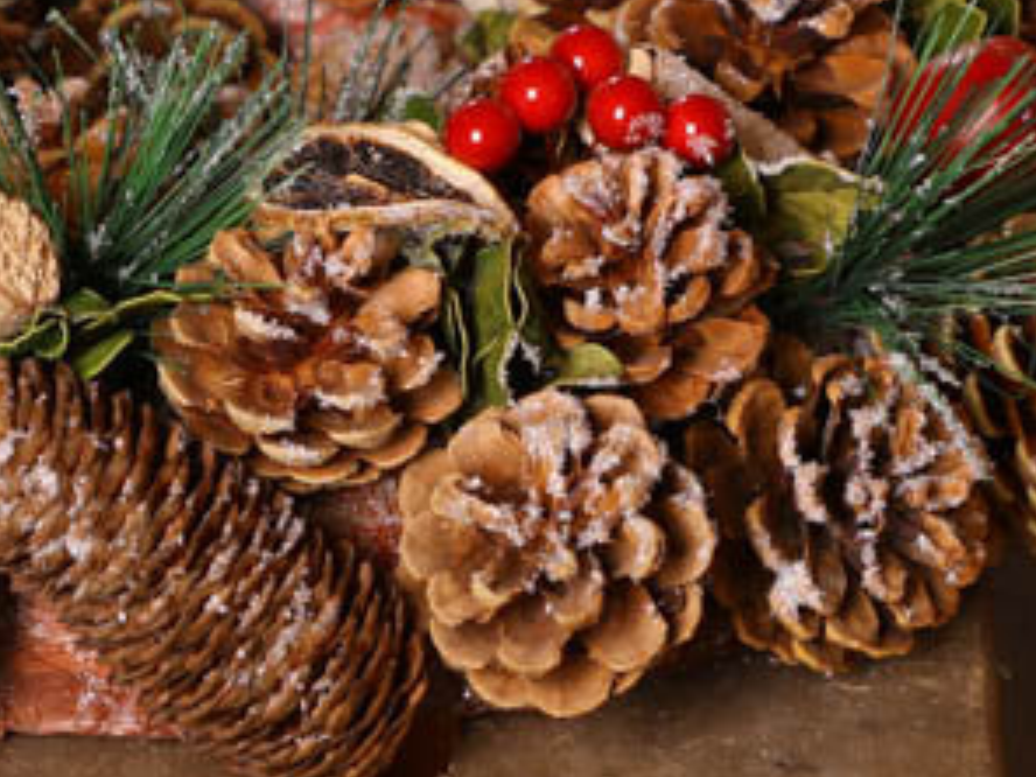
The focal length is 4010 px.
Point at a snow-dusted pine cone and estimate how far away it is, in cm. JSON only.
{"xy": [554, 551], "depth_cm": 65.7}
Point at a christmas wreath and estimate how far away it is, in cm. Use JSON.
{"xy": [127, 201], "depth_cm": 69.5}
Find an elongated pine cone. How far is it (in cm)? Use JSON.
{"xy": [180, 575], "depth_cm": 66.0}
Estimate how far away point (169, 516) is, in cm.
66.0
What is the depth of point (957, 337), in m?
0.702
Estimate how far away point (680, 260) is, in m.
0.679
